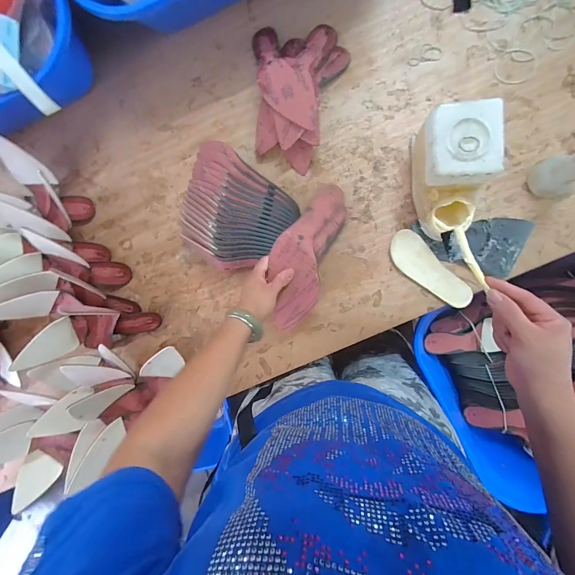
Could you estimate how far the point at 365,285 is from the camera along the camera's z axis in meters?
0.612

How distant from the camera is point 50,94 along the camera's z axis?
538mm

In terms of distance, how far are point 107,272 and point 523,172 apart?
2.785 feet

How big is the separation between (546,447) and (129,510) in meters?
0.408

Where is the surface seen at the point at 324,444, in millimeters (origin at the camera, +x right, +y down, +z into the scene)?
(33, 138, 272)

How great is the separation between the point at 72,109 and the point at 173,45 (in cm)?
27.6

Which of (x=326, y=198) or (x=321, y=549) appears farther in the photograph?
(x=326, y=198)

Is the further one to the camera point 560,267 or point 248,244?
point 560,267

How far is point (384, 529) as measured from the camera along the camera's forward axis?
189 mm

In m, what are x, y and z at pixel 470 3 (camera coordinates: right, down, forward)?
(0.344, -0.533, 0.548)

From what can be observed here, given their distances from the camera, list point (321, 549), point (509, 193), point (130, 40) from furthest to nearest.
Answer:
point (130, 40), point (509, 193), point (321, 549)

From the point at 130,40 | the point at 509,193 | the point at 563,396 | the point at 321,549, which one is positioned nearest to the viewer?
the point at 321,549

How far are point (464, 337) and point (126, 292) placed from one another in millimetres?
816

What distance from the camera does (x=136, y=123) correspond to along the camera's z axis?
0.679 metres

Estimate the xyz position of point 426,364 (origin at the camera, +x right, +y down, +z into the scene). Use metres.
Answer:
(0.329, 0.178, 0.714)

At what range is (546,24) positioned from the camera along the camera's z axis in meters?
0.526

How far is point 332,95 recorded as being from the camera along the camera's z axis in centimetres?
60.2

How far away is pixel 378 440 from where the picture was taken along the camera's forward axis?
0.282 metres

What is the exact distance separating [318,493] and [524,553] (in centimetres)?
12.5

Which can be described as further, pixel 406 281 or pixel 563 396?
pixel 406 281

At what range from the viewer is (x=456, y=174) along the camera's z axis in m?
0.464

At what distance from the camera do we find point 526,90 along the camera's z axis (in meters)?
0.543

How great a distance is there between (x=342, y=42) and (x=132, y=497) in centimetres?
77.8
